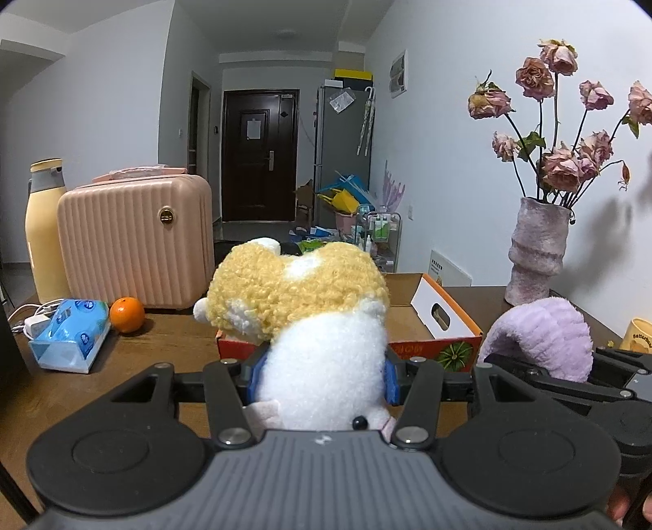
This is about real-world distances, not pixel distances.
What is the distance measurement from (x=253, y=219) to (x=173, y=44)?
3.087m

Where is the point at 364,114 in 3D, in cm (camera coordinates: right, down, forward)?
(39.8, -157.4, 274.2)

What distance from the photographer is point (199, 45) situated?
105.00 inches

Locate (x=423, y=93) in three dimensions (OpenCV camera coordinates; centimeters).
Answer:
(60.3, -109.0, 156.8)

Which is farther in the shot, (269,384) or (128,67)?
(128,67)

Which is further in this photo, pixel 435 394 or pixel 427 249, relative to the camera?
pixel 427 249

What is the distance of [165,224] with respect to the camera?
0.439 meters

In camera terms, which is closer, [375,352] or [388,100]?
[375,352]

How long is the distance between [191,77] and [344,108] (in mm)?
1801

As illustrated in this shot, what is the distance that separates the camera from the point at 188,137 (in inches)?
119.52

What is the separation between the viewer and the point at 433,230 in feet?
5.170

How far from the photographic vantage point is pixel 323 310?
127mm

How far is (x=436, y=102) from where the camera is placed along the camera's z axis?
55.69 inches

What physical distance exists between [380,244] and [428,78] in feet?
3.829

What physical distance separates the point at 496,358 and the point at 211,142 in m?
4.429

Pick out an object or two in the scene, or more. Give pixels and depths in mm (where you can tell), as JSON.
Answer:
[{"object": "tissue pack", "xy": [71, 341], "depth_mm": 296}, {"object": "pink case", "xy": [135, 245], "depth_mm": 442}, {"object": "bottle", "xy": [43, 228]}, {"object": "mug", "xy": [640, 336]}, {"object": "orange", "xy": [127, 315], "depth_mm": 411}, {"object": "plush", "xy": [302, 310], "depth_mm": 129}]

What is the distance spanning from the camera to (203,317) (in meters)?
0.163

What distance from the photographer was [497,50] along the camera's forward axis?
31.63 inches
